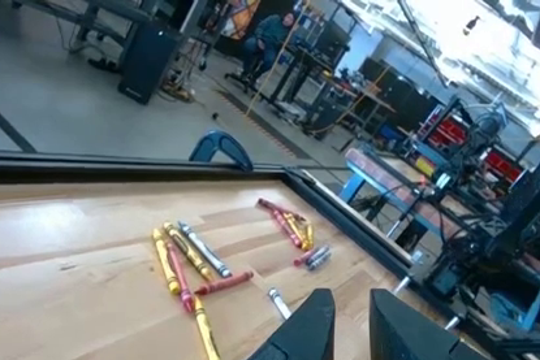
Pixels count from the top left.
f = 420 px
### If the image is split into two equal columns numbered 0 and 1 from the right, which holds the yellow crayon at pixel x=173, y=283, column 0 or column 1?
Column 1.

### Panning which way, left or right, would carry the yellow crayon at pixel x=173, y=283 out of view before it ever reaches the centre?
Right.

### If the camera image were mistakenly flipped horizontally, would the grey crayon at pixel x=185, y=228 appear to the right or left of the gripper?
Right.

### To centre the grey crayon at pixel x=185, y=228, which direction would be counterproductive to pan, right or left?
Right.

